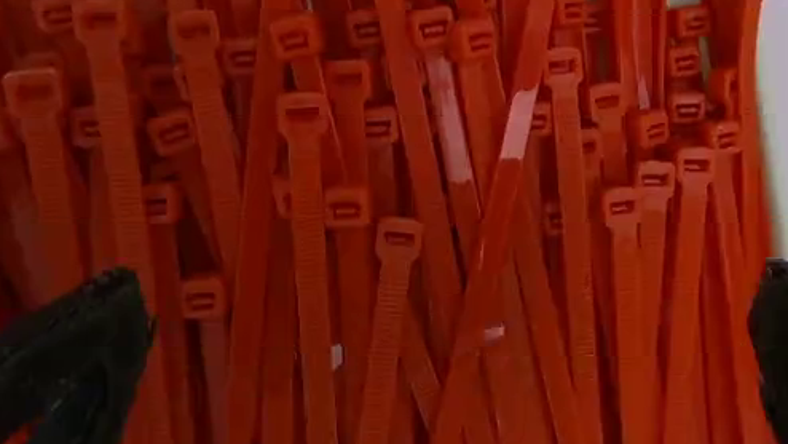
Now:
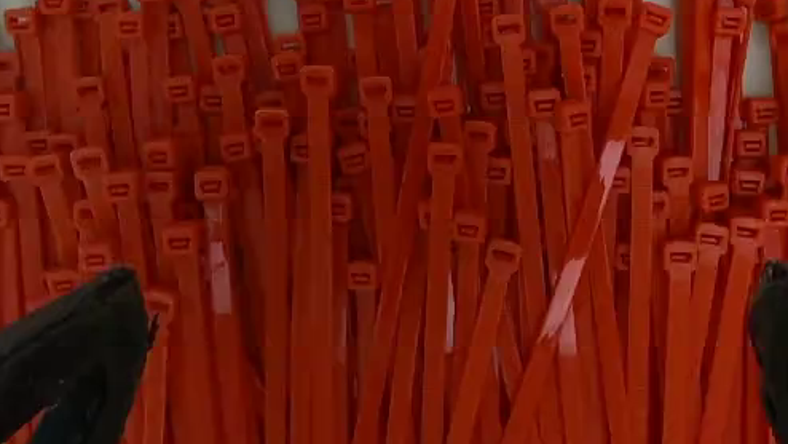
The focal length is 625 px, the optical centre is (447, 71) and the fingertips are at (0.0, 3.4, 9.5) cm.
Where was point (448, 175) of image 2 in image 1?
[310, 136]
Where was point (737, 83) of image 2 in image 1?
out of view
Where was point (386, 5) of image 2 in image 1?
out of view
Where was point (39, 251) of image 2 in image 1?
out of view
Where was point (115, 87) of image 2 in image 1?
out of view
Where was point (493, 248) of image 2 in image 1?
[384, 230]
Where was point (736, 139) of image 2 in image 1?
[666, 57]
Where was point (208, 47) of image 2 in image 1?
out of view
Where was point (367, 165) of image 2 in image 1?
[193, 138]
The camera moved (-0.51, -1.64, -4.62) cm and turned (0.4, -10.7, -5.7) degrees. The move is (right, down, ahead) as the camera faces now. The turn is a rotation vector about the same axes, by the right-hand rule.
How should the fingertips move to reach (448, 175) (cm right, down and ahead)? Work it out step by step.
Match in image 1: (310, 136)
Lens distortion: small
With the camera's turn undone = (310, 136) rotated by (-0.4, 10.7, 5.7) degrees = (423, 131)
Shift in y = 131 − 175 = -44 px
Pixels from centre = 131 − 71 = 60 px
Depth = (focal length × move down − pixels from centre × move ahead) ÷ shift = (625 × (-1.64) − 60 × (-4.62)) ÷ (-44) = (-1025 − (-277.2)) ÷ (-44) = -747.8 ÷ (-44) = 17.0 cm
Right of the camera = (x − centre x) × depth ÷ focal length = (448 − 447) × 17.0 ÷ 625 = 0.0 cm
Down from the camera = (y − centre y) × depth ÷ focal length = (175 − 71) × 17.0 ÷ 625 = 2.8 cm
Offset = (right, down, depth) − fingertips = (0.0, 2.8, 17.0) − (0.0, 3.4, 9.5) = (0.0, -0.6, 7.5) cm
Is that point where the fingertips would close? no
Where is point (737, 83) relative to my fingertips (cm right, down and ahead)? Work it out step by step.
Match in image 1: out of view, so can't triangulate
Depth ≈ 18.7 cm
Right of the camera = (x − centre x) × depth ÷ focal length = (737 − 447) × 18.7 ÷ 625 = 8.7 cm
Down from the camera = (y − centre y) × depth ÷ focal length = (83 − 71) × 18.7 ÷ 625 = 0.4 cm
Offset = (right, down, depth) − fingertips = (8.7, 0.4, 18.7) − (0.0, 3.4, 9.5) = (8.7, -3.0, 9.2) cm
Is that point where the fingertips would close? no
